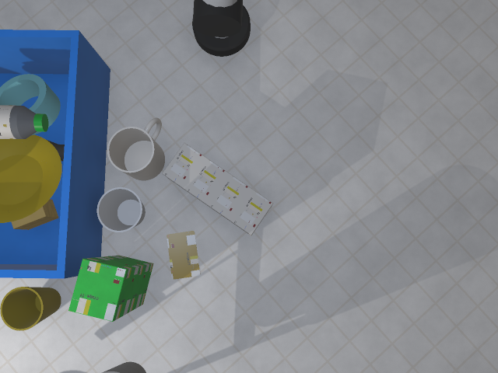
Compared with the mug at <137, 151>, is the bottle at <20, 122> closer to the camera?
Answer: yes
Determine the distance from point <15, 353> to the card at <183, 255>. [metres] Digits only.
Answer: 0.358
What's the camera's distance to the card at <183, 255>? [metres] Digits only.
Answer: 0.877
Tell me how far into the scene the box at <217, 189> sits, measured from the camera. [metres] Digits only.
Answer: 0.821
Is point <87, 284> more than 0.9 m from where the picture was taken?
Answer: no
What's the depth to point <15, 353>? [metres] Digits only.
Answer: 0.858
